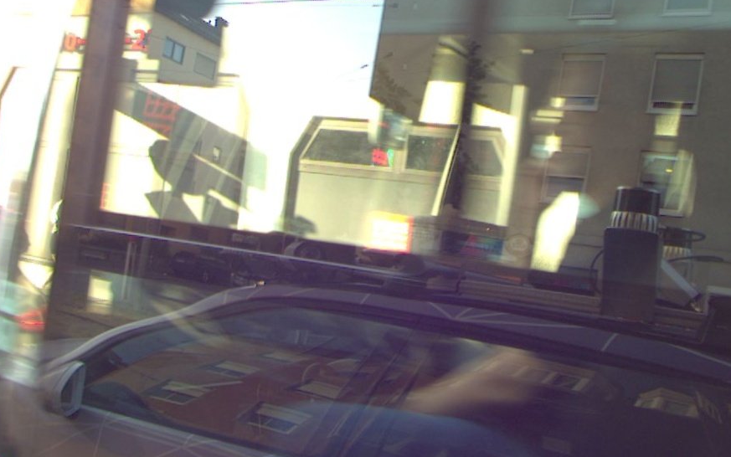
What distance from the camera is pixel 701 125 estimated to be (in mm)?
1118

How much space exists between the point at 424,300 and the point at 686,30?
1178 millimetres

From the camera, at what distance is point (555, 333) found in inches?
133

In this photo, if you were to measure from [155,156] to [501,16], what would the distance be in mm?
562

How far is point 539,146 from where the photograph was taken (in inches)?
43.9

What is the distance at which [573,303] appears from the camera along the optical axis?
4.98ft

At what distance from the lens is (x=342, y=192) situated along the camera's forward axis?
4.68 feet

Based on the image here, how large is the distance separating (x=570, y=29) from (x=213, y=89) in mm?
571

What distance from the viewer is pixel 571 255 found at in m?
1.33

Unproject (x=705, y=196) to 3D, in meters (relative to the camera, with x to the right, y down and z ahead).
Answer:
(0.46, -0.04, 1.18)

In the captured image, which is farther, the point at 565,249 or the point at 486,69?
the point at 565,249

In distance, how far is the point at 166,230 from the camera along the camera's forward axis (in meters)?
1.31

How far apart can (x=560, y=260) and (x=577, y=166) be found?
30 centimetres

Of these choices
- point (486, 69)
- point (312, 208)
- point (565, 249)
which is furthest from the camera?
point (565, 249)

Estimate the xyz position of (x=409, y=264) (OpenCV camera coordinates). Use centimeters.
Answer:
(11, 9, 223)

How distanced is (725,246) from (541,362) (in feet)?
7.91

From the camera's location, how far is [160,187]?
1310 mm

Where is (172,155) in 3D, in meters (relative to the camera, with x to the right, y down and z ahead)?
(-0.30, -0.11, 1.26)

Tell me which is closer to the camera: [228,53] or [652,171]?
[652,171]

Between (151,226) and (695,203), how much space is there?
80 cm

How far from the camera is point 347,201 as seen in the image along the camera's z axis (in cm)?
140

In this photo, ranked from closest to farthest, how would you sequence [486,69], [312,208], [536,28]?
[486,69] < [536,28] < [312,208]
